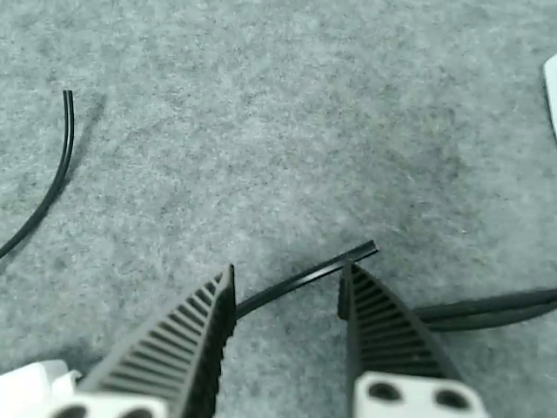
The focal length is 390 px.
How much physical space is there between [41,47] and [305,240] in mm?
176

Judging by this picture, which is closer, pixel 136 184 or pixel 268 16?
pixel 136 184

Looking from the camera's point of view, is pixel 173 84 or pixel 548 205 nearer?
pixel 548 205

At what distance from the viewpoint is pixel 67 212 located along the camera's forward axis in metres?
0.181

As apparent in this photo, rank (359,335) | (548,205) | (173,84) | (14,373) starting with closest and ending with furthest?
(359,335) < (14,373) < (548,205) < (173,84)

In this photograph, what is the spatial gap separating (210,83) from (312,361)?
0.464ft

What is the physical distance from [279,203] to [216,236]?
3.2cm

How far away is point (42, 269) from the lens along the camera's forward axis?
17.3cm

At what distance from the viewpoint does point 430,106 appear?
193 mm

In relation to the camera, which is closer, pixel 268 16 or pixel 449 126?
pixel 449 126

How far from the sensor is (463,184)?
0.180m

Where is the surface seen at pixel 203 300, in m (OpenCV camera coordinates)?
(-0.020, 0.025, 0.109)

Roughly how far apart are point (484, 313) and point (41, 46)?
10.00 inches

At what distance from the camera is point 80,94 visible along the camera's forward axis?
0.201 metres

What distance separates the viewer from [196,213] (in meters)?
0.179

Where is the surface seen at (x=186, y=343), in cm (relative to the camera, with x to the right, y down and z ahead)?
(-2.1, 3.1, 9.1)

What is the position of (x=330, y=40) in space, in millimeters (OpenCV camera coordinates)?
(28, -89, 207)

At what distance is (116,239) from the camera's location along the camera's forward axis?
17.6cm

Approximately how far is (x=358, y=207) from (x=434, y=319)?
0.183 ft

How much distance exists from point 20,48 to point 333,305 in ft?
0.696

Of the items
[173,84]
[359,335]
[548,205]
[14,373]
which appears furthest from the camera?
[173,84]

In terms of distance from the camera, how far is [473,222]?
17.4 centimetres

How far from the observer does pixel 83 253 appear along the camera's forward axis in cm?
17.4
